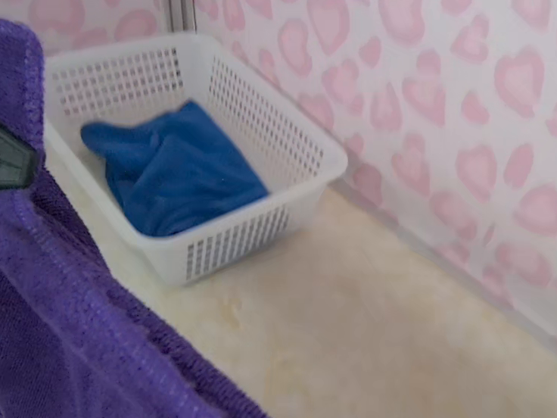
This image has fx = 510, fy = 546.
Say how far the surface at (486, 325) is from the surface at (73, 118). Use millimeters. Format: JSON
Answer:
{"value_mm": 587}
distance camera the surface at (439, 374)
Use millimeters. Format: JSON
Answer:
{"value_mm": 515}
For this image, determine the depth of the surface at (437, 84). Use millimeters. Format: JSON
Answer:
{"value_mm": 582}
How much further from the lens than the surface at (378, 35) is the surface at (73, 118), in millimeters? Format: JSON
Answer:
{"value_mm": 125}
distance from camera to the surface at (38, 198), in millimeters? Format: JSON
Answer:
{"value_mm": 234}
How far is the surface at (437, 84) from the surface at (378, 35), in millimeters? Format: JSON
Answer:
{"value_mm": 96}
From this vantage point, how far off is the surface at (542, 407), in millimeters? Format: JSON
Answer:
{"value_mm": 486}
